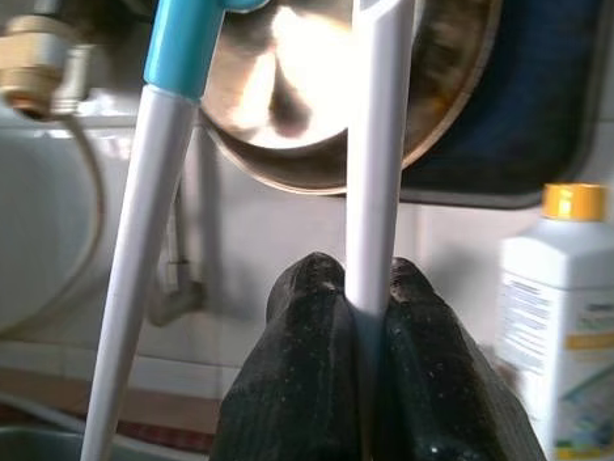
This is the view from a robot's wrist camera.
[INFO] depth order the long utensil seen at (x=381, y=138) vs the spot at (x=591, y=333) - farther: the spot at (x=591, y=333)
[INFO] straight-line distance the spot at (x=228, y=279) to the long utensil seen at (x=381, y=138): 0.44 meters
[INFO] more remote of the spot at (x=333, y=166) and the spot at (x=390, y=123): the spot at (x=333, y=166)
